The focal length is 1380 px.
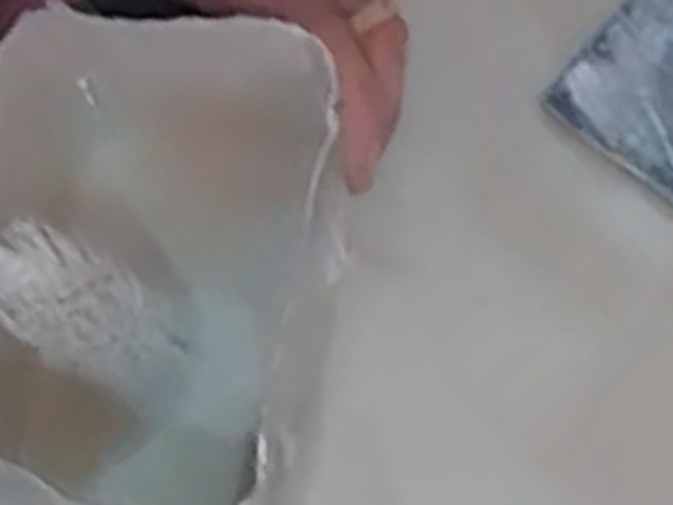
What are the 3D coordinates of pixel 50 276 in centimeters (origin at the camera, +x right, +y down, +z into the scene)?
(-8.6, 0.7, 41.9)

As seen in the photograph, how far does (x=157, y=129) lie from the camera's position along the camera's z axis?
0.538 m

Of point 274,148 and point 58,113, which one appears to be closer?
point 58,113

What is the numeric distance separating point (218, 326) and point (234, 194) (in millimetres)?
52

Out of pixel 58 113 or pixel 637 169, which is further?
pixel 637 169

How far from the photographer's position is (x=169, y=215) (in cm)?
54.0

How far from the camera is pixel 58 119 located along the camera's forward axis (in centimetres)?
48.3

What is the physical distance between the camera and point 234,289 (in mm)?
540

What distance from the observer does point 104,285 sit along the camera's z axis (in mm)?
440

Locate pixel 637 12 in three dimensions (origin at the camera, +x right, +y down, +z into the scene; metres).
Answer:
(0.124, -0.099, 0.568)

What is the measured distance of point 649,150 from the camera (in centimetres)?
54.6

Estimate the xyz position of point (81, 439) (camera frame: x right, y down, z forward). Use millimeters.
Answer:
(-94, 69, 512)

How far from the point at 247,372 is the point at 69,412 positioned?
6.8 cm

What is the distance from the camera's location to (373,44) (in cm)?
45.9

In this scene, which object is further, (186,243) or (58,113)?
(186,243)

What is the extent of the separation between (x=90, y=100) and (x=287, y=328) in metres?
0.118

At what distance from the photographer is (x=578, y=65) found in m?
0.559

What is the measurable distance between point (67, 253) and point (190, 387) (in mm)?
126

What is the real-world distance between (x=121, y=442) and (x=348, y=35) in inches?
6.85

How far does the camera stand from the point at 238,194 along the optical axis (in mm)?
541
